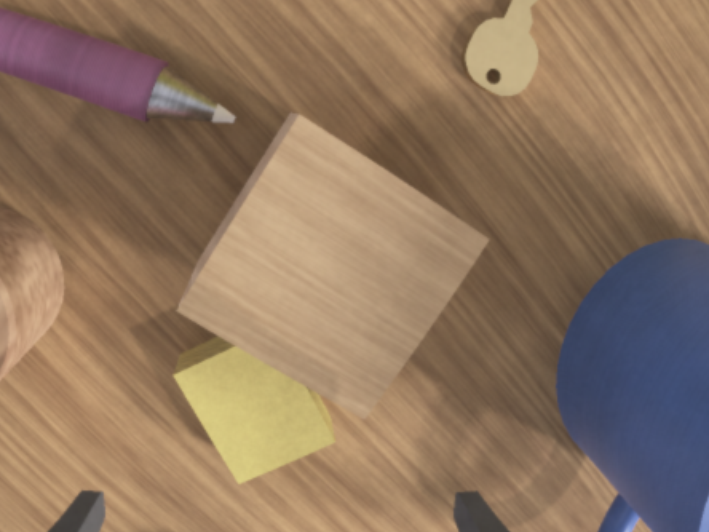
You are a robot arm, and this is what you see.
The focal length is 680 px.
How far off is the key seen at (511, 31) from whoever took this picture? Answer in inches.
Roughly 6.4 inches from the viewpoint.
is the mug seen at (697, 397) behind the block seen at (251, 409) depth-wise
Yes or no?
no
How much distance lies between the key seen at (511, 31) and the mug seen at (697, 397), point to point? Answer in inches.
The distance is about 3.9 inches.
